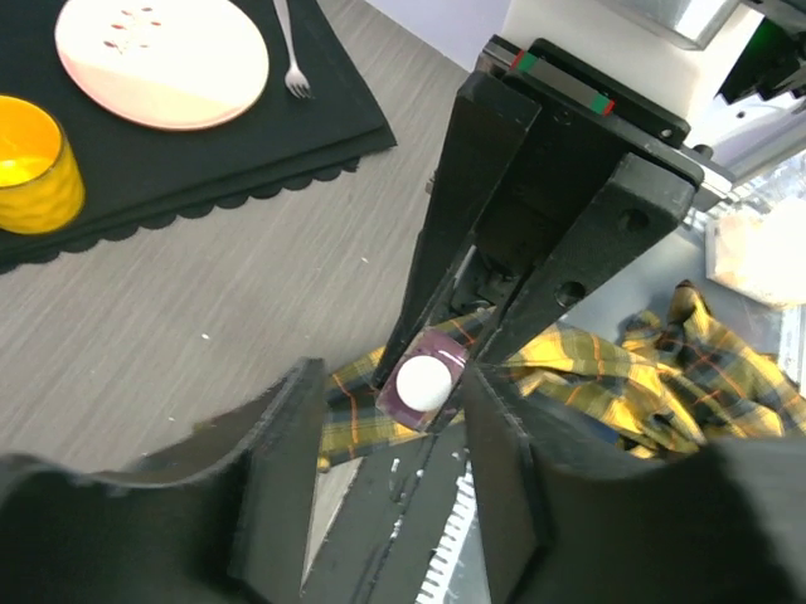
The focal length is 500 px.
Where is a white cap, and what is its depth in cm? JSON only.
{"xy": [423, 383], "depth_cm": 15.9}
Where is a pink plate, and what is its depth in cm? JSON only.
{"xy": [166, 63], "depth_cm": 53.5}
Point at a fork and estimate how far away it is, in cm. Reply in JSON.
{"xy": [297, 84], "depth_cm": 58.5}
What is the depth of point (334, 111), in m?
0.593
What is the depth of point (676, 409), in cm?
53.7
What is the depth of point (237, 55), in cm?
56.5
